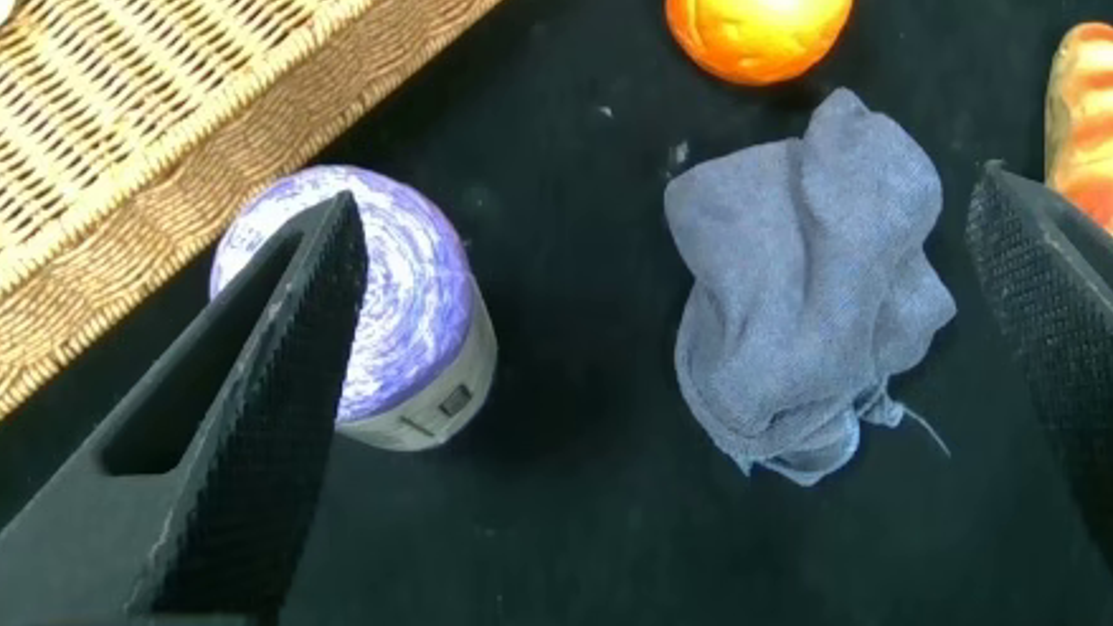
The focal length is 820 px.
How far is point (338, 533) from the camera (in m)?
0.278
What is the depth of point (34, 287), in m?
0.246
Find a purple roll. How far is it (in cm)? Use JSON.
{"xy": [417, 389], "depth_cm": 19.4}
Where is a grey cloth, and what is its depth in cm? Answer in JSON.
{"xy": [804, 214], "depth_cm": 27.5}
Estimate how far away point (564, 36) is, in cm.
34.3
